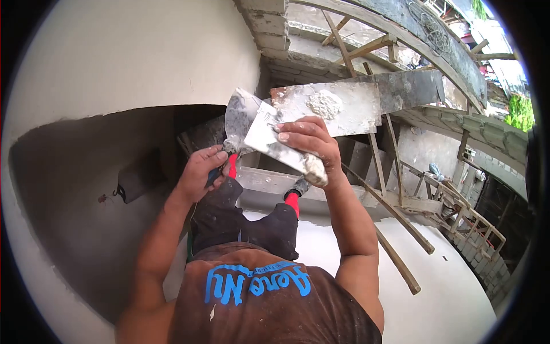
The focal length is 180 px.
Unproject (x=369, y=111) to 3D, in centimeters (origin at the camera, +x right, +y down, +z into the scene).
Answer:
(69.8, -40.9, 105.0)

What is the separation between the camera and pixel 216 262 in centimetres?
29.8

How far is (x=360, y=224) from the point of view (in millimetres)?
308

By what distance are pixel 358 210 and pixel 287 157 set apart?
0.209m

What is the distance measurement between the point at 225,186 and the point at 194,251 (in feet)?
0.928

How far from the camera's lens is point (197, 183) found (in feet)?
1.024

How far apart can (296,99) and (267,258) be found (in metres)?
0.964

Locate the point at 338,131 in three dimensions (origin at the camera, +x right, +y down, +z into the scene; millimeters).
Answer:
(457, -258, 1109)

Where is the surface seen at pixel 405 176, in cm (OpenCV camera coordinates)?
(231.2, 11.8, 235.7)

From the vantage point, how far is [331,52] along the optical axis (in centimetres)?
179.1

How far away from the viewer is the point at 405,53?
3767mm

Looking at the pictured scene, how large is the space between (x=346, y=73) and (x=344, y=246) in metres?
1.172

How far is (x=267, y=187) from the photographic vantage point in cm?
132.0

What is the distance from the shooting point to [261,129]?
0.782 ft

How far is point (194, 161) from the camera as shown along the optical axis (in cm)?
31.5

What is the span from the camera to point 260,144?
20.3 centimetres

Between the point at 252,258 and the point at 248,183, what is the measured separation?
0.923 m

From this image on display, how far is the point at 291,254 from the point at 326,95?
955mm

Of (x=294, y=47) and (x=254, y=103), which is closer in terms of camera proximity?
(x=254, y=103)
